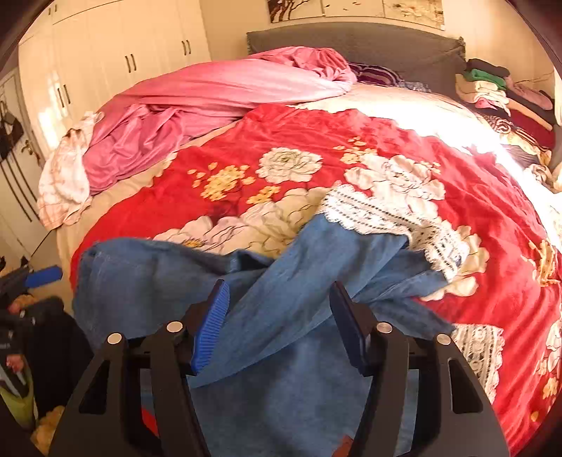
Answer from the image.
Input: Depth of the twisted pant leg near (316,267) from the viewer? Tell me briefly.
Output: It's about 0.185 meters away.
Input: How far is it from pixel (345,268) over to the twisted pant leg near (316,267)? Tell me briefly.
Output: I'd say 0.027 meters.
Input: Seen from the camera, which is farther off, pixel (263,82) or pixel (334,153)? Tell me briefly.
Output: Pixel (263,82) is deeper.
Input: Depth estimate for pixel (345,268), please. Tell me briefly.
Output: 0.187 meters or so.
